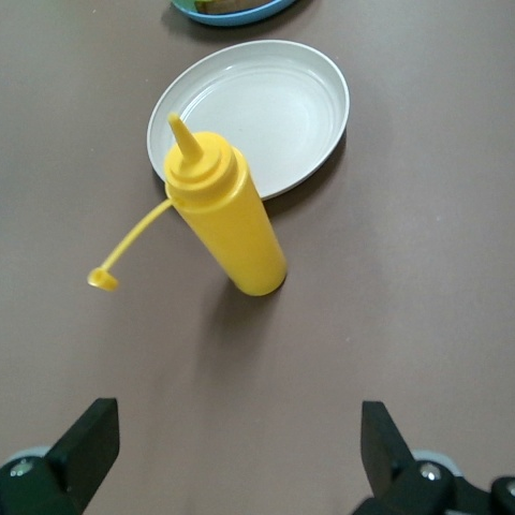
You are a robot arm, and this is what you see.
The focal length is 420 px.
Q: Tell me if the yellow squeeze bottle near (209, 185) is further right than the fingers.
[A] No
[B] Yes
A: A
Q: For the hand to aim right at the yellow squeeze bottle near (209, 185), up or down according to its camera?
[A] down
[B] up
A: B
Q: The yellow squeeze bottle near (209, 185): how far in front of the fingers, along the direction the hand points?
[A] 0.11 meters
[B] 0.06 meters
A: B
